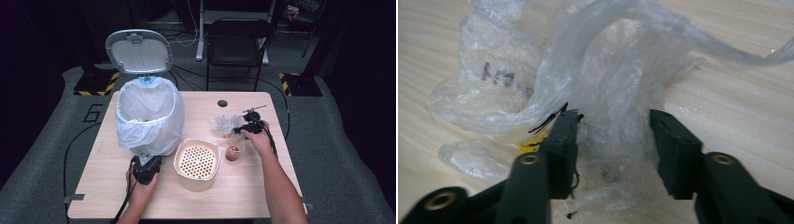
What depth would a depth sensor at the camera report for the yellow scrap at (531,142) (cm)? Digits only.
11.9
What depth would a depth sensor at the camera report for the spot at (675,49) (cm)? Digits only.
13.2
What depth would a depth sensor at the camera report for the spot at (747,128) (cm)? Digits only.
12.4
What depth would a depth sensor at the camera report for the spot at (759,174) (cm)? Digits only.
11.5
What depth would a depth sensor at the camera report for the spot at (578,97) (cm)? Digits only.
11.9
